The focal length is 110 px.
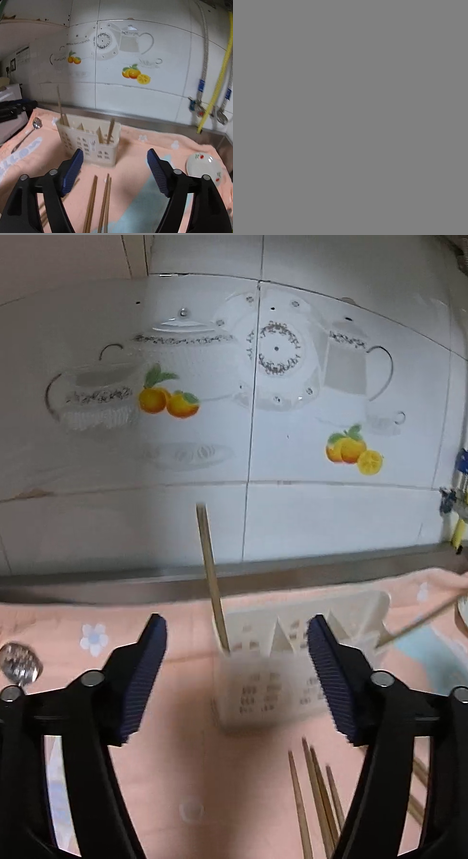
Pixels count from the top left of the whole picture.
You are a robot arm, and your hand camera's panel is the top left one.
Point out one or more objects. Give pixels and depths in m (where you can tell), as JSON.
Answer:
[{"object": "peach towel", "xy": [132, 143], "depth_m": 0.442}, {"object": "small plate", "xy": [204, 167]}, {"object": "white caddy", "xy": [95, 141], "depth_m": 0.283}]

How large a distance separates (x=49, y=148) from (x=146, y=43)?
0.534m

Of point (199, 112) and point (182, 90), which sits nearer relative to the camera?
point (199, 112)

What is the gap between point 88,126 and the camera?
0.343 metres

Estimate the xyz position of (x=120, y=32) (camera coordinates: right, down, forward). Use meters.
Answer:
(0.015, -0.287, 0.294)

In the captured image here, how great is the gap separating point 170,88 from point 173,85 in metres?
0.018

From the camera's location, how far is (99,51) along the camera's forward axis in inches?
13.49

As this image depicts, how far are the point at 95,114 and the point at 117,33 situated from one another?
319 millimetres

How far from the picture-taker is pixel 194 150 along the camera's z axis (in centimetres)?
36.7

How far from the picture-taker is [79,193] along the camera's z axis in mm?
244

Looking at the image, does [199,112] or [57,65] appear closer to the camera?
[199,112]

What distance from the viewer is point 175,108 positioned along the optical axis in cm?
37.7

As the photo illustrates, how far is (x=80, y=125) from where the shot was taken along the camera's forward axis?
0.340m

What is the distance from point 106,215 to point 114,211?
2.5 cm

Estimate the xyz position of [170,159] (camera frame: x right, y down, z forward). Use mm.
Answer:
(214, 166, 374)

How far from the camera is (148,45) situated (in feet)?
0.975

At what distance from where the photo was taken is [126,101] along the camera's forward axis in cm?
41.3

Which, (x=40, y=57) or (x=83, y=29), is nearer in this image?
(x=83, y=29)
